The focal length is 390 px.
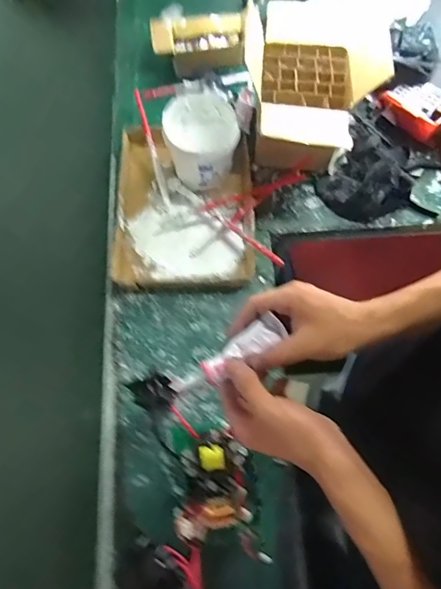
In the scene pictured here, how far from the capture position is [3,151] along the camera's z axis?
1.049 meters

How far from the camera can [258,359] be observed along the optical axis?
0.378 metres

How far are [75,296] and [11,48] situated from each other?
61.8 centimetres

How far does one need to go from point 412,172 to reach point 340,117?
0.731 ft

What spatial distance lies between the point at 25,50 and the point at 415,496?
3.830ft

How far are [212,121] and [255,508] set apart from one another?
0.627 metres

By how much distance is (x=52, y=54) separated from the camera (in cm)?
96.1

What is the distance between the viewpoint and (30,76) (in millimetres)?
989

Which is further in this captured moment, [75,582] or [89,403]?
[89,403]

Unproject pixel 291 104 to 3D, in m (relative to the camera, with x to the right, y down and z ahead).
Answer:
(0.114, -0.302, 0.626)

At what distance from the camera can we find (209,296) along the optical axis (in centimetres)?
67.7

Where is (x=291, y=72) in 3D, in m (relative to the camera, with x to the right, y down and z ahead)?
(0.120, -0.374, 0.665)

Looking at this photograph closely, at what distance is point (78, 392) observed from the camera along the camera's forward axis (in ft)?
3.469

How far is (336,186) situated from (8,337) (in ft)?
2.901

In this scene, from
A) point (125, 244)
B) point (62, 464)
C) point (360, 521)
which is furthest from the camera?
point (62, 464)

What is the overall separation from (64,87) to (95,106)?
81 millimetres

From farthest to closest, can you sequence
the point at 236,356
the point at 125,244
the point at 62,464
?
1. the point at 62,464
2. the point at 125,244
3. the point at 236,356

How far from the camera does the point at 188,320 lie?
2.192ft

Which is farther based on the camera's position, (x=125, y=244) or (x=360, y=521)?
(x=125, y=244)

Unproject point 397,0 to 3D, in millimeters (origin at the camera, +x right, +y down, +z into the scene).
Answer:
(366, -604, 807)

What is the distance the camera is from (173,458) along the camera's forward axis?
577mm

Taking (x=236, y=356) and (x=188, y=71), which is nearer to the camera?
(x=236, y=356)

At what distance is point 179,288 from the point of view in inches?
26.76
